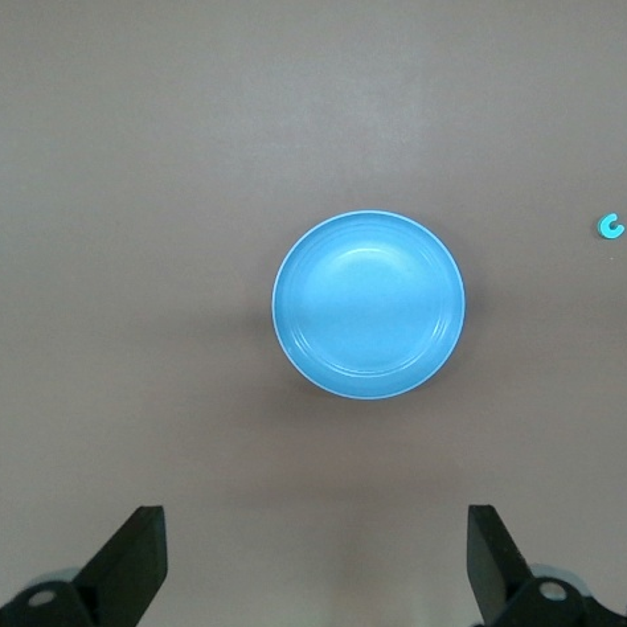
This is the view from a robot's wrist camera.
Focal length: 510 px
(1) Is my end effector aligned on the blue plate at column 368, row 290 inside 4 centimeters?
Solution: no
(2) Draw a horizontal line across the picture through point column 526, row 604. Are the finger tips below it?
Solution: No.
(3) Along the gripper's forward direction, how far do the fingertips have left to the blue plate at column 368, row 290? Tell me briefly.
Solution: 38.4 centimeters more.
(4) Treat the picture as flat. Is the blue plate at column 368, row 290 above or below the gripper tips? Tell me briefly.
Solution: In the picture, the blue plate at column 368, row 290 is above the gripper tips.
